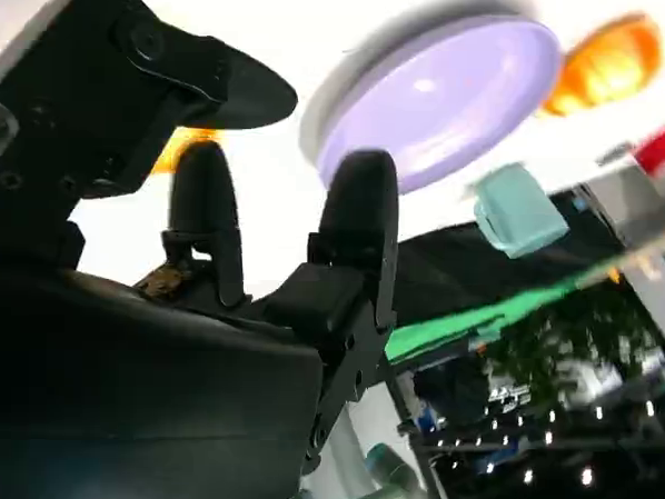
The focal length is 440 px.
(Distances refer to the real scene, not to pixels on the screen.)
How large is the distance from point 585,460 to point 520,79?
4442mm

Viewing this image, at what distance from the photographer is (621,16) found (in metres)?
0.331

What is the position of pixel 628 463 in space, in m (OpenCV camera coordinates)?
(2.479, 1.802, 3.614)

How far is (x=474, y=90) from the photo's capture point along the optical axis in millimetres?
337

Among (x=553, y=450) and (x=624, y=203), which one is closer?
(x=624, y=203)

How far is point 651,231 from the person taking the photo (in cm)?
194.7

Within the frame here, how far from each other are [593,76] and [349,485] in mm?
1799

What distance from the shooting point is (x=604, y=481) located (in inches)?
144.42

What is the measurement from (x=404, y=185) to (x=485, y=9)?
0.166 m

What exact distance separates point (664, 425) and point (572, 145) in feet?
13.403

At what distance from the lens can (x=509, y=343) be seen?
372.4 cm

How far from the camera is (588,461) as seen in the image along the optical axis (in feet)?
12.244

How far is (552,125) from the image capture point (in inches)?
18.30

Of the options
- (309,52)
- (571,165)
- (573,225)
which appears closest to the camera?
(309,52)

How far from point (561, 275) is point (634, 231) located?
4.241 ft

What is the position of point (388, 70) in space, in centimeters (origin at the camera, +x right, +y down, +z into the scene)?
(3.2, -10.2, 24.8)

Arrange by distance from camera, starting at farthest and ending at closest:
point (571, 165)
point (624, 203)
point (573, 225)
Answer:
point (624, 203), point (573, 225), point (571, 165)

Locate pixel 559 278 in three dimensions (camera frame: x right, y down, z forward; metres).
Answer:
(0.538, 0.069, 1.027)

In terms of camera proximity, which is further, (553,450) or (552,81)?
(553,450)

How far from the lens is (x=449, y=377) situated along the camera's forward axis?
3270mm

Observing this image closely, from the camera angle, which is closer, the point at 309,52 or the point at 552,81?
the point at 309,52

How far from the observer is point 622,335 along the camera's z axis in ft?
10.519

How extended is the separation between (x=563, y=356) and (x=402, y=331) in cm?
321.1
